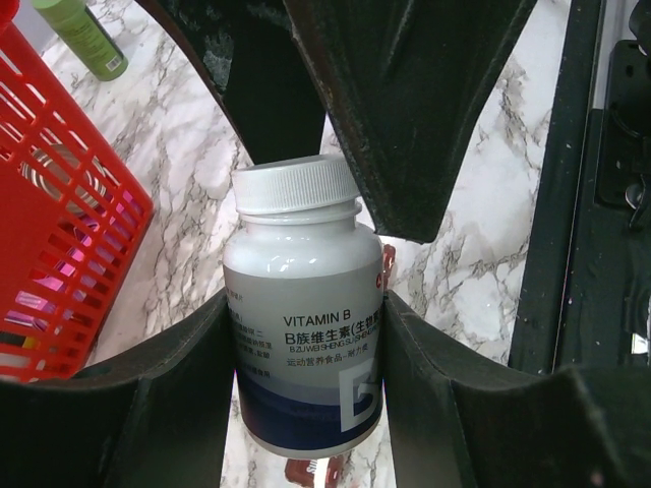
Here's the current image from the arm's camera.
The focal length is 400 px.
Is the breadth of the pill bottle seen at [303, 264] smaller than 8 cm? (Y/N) Y
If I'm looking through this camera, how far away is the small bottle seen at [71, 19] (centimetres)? approx. 46.1 cm
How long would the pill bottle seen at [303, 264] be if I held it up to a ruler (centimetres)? approx. 8.7 cm
